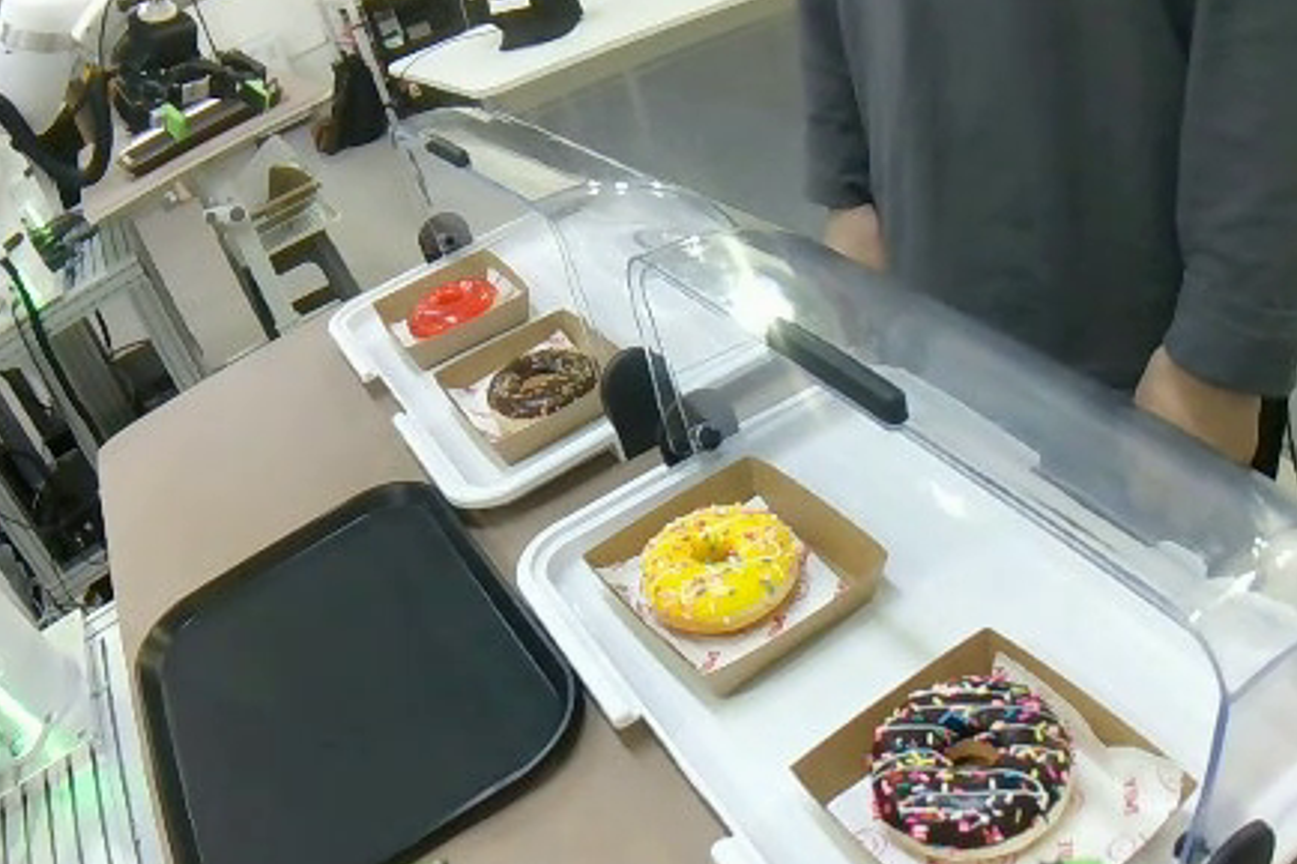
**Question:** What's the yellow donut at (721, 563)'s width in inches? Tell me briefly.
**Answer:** Looks like 3.5 in.

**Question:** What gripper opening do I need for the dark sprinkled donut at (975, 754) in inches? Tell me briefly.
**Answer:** Around 3.5 in across.

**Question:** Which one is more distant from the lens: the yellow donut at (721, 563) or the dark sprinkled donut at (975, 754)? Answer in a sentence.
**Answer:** My answer is the yellow donut.

